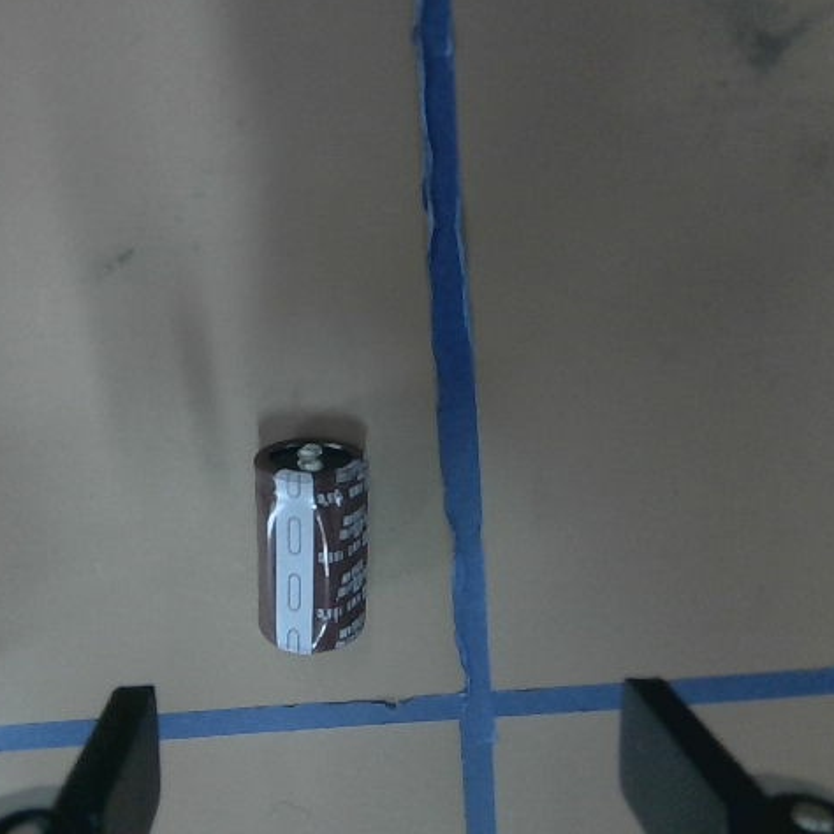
What depth would a depth sensor at the camera report for the capacitor at pixel (x=315, y=546)? Answer in cm. Answer: ~20.6 cm
How far vertically does the capacitor at pixel (x=315, y=546) sit from the gripper's forward line, in the gripper's own frame? Answer in cm. Answer: Up 1.9 cm
Left of the end effector or right of it, where's the capacitor at pixel (x=315, y=546)? Answer: Left
